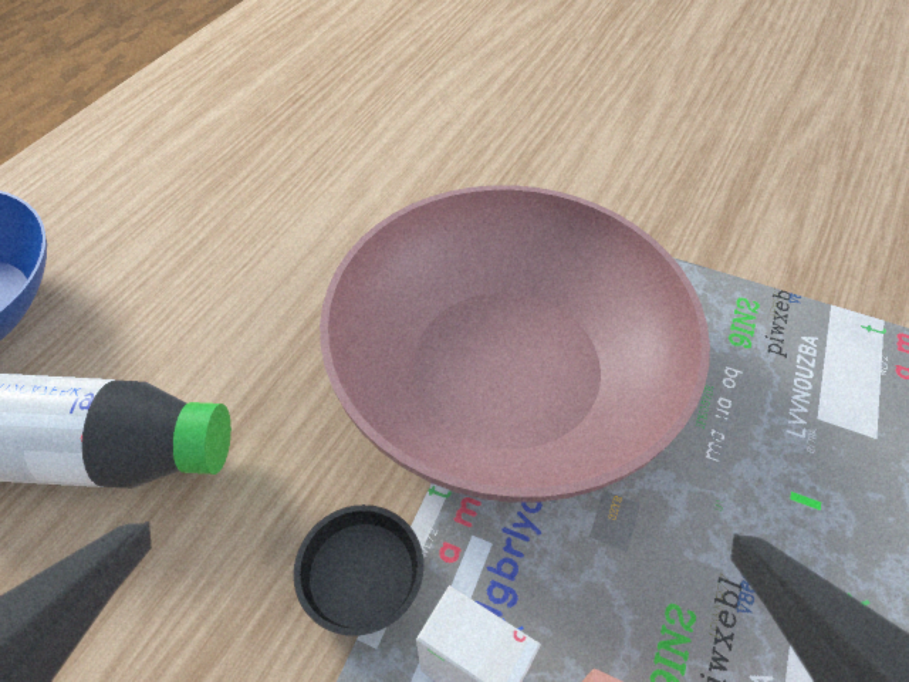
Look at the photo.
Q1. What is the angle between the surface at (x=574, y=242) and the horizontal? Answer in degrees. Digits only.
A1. 49

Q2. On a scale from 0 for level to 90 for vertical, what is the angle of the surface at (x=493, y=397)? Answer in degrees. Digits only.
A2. 0

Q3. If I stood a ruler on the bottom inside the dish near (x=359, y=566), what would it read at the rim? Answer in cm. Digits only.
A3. 0.9

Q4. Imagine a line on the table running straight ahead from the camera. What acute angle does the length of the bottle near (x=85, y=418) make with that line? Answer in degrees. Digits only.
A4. 88

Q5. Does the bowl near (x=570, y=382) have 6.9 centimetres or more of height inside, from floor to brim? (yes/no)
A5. no

